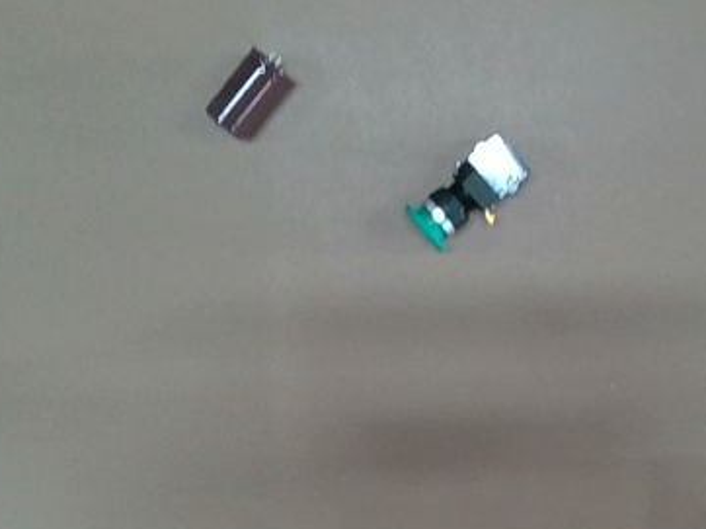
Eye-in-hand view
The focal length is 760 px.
Give the 3D distance separating point column 498, row 141 and point column 215, row 172. Report lengths in cm.

18.9

Q: distance between point column 381, row 161 and point column 455, row 120 (cm)?

5.5

Point column 455, row 120 — depth (cm)?

50.1

I'd like the distance from the camera to point column 266, row 514. Report lengths in cm.

54.7

What's the depth of point column 215, row 172 in this frame (cm)?

52.5

What is the distance between the camera and point column 369, row 403 (cm)?

52.9

How far does the camera sit from point column 381, row 161 (cm)?

51.0

Say the depth of point column 49, row 217. Report lengths in cm.

54.4

